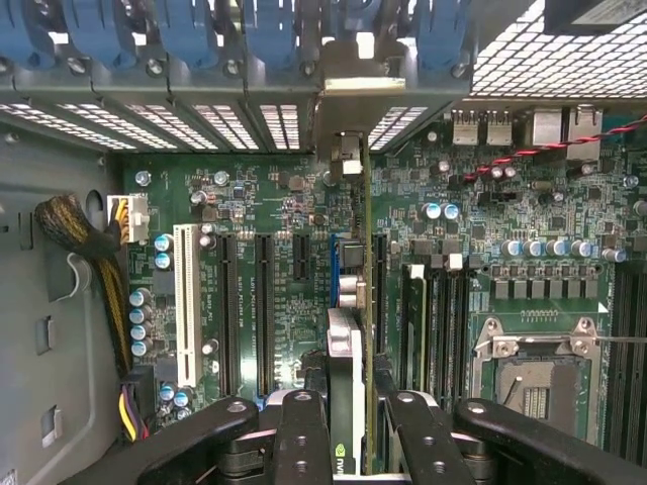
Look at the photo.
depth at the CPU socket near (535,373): 0.227 metres.
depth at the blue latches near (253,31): 0.093 metres.
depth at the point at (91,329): 0.192 metres.
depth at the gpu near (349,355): 0.131 metres.
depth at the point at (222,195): 0.215 metres.
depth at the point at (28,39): 0.091 metres.
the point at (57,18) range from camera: 0.097 metres.
